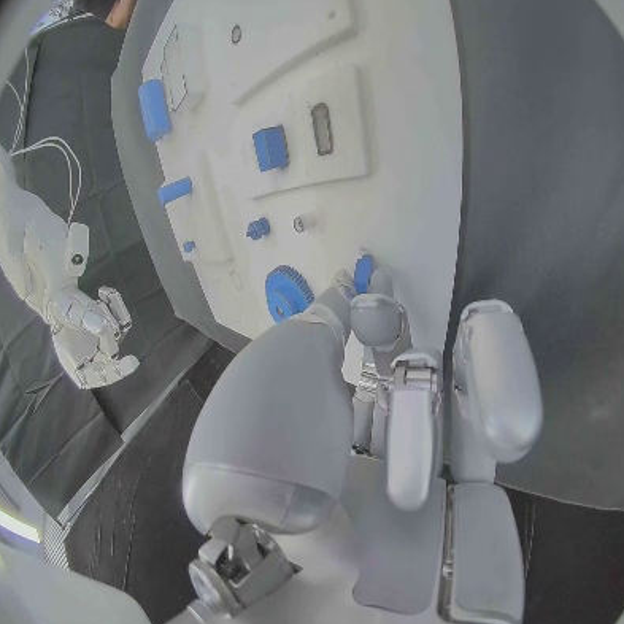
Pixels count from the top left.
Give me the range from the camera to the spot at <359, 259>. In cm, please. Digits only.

13.5

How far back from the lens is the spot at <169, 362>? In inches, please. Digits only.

46.2

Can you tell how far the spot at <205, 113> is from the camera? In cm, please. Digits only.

17.1

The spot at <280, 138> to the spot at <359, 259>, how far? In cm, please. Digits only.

8.6

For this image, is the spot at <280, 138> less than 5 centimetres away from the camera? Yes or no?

No

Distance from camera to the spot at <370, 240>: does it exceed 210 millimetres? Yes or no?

No

